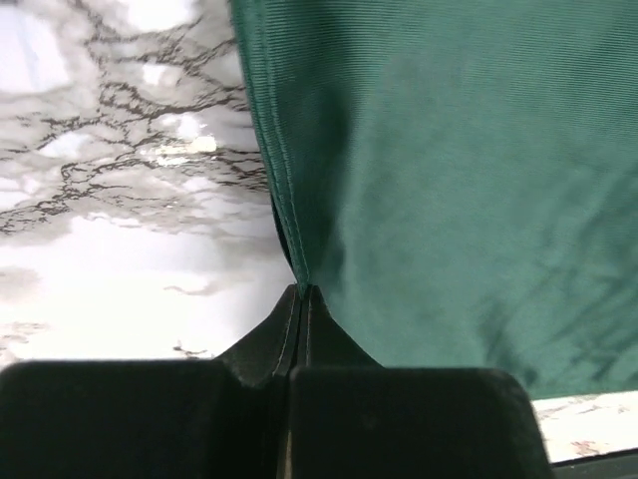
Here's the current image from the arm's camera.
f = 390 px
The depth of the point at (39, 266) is one hundred forty-nine millimetres.
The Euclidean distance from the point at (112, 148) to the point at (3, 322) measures one hundred one millimetres.
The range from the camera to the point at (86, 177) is one hundred twenty-nine millimetres.
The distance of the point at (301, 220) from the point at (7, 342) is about one hundred forty-four millimetres.
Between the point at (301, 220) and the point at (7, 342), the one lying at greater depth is the point at (7, 342).
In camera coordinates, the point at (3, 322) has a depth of one hundred sixty-three millimetres.
